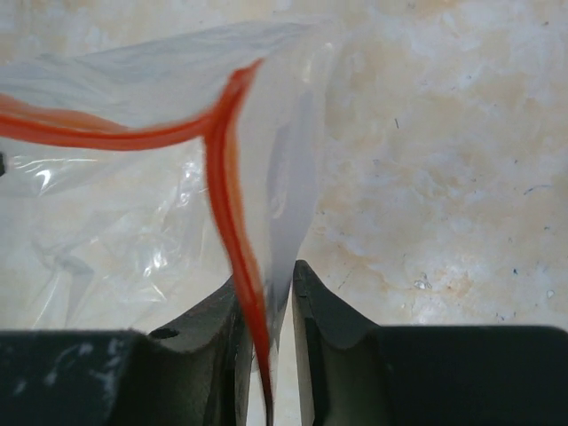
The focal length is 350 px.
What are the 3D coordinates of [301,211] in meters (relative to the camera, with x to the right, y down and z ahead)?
(0.014, -0.003, 0.274)

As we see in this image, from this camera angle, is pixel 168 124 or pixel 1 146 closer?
pixel 168 124

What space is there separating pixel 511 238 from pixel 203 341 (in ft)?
0.80

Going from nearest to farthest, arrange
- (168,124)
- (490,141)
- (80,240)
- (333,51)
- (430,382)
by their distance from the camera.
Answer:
(430,382), (490,141), (333,51), (168,124), (80,240)

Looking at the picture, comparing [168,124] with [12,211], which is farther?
[12,211]

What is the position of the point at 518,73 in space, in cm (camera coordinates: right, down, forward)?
(15.7, -9.6, 23.0)

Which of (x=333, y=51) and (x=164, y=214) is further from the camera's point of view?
(x=164, y=214)

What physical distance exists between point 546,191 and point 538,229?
0.03 metres

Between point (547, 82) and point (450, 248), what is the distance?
126 millimetres

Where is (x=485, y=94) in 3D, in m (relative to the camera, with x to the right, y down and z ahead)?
(0.139, -0.083, 0.236)

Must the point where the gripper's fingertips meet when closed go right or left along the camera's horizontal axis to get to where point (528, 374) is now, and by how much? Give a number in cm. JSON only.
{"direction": "right", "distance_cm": 2.6}

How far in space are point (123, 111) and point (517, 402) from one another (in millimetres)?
338

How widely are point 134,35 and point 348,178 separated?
0.22 meters

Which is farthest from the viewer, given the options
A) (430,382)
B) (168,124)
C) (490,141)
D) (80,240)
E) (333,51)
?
(80,240)

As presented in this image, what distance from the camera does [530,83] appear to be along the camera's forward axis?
0.23 meters

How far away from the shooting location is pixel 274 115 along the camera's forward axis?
27.1cm

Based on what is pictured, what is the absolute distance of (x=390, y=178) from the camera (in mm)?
256

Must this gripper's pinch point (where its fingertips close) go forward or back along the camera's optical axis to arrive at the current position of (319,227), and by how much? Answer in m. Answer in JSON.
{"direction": "forward", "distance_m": 0.123}

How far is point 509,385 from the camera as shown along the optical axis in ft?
0.10

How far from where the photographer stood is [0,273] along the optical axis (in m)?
0.36

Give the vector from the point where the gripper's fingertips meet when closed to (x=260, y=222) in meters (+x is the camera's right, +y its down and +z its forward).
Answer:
(-0.015, -0.015, 0.134)

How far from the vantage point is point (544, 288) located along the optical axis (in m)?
0.23

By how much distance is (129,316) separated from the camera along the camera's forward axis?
32.3 cm

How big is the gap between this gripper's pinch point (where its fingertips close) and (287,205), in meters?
0.13

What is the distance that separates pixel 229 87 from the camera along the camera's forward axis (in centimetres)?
27.8

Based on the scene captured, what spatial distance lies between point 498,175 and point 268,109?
172 millimetres

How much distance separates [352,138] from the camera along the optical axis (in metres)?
0.26
